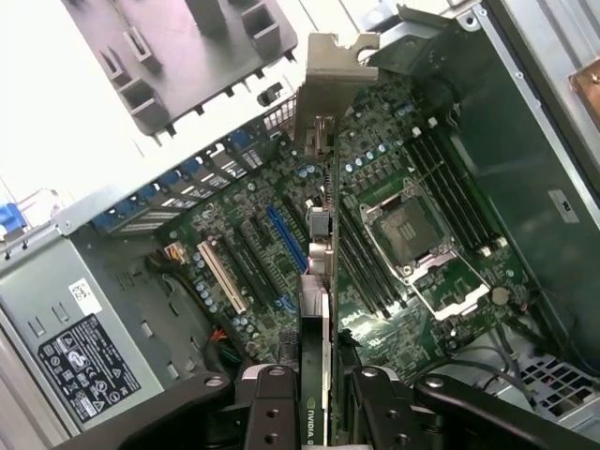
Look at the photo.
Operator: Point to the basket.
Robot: I can't tell, because I don't see any basket.
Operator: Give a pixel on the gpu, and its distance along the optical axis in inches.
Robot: column 319, row 300, 5.6 inches
